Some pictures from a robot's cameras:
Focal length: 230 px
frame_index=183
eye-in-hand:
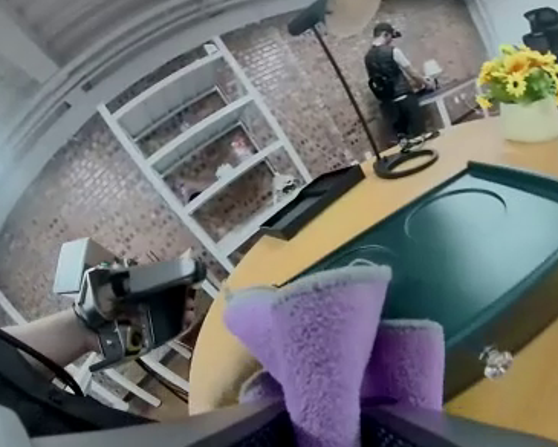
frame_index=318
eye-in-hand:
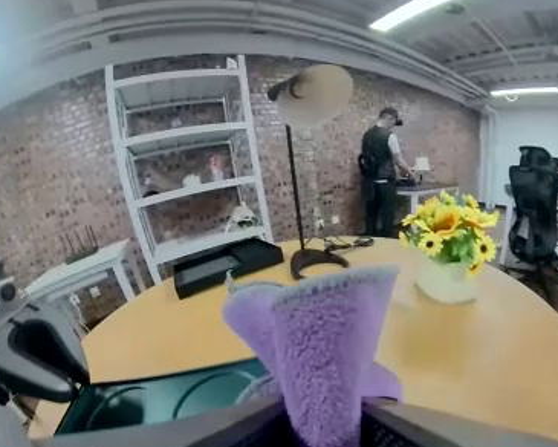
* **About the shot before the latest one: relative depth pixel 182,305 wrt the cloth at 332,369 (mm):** 209
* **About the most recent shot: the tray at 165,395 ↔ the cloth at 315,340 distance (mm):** 198
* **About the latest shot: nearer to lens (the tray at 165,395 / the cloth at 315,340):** cloth
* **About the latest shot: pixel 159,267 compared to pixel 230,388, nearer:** pixel 230,388
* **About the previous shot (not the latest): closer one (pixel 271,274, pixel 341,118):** pixel 271,274
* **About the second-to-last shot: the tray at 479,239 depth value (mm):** 118
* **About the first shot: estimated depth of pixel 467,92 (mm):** 3127
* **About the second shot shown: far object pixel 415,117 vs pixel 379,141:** pixel 415,117
